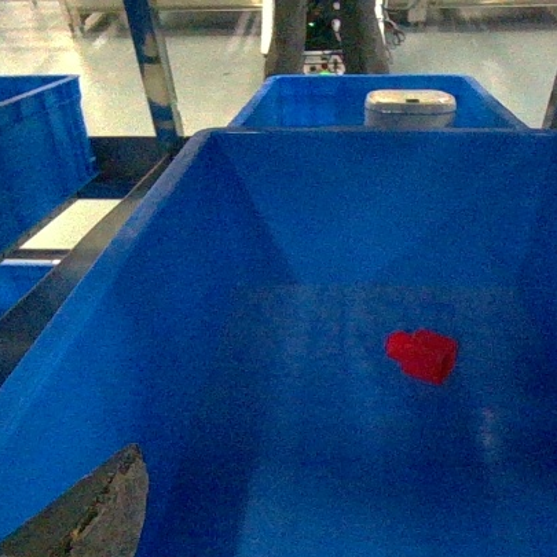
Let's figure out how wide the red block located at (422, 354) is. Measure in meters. ~0.047 m
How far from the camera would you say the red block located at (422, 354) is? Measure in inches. ~18.8 in
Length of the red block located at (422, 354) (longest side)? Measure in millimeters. ~65 mm
